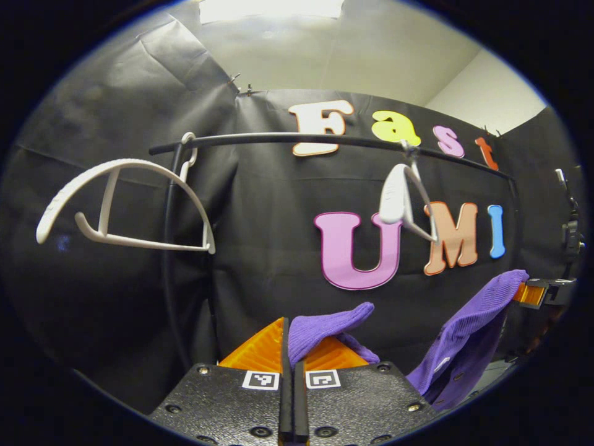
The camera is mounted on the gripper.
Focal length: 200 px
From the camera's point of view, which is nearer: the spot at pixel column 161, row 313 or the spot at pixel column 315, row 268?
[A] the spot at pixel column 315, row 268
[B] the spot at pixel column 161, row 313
[B]
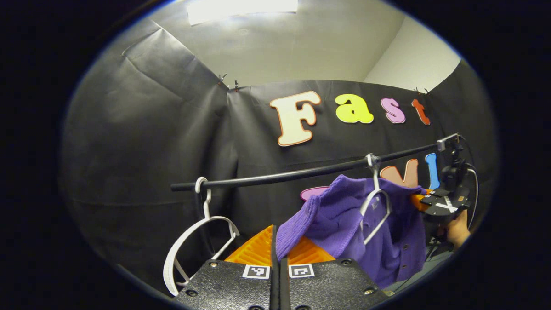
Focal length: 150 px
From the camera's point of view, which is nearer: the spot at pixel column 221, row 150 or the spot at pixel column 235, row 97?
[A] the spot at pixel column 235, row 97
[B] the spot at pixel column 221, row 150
[B]
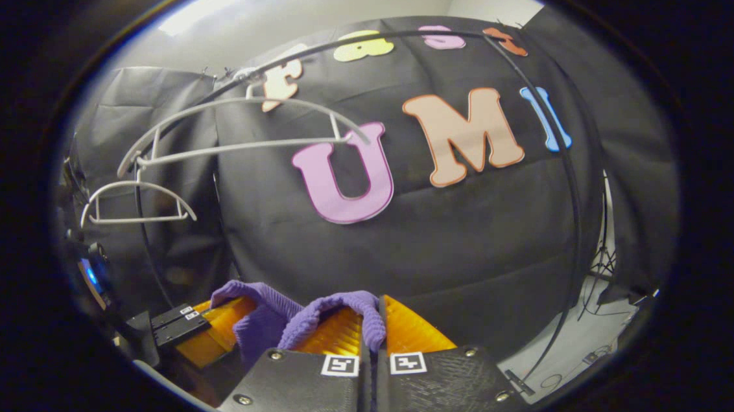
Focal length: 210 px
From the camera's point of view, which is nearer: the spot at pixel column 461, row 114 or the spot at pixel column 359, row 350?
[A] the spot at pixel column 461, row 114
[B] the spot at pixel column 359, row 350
[B]
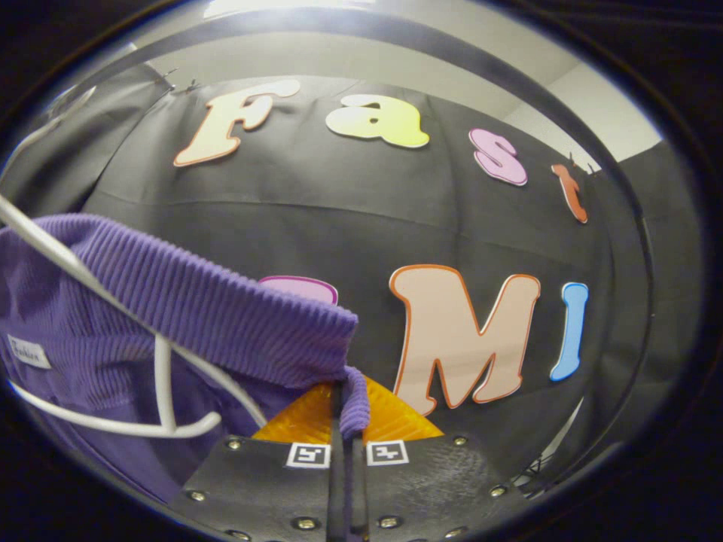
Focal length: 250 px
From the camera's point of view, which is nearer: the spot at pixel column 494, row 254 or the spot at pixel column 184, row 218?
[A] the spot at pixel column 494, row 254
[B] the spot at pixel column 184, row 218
[B]
